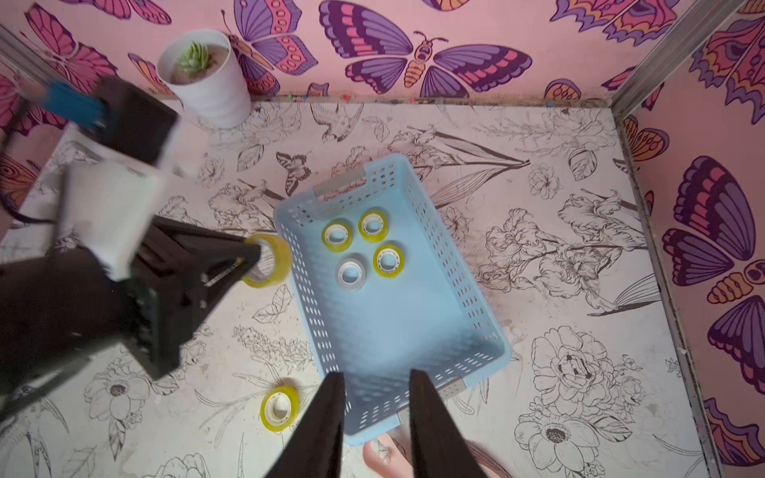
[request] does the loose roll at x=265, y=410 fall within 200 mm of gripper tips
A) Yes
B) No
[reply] B
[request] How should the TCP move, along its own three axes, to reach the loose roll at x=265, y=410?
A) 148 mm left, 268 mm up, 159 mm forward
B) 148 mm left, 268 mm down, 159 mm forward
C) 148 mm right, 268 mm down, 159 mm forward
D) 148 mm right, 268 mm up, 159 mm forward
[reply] B
